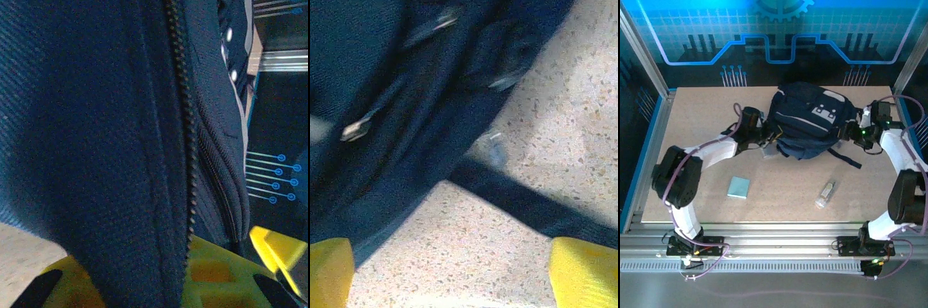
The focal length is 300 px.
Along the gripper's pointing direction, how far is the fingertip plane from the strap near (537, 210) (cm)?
about 9.2 cm
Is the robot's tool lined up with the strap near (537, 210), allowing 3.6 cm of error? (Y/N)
N
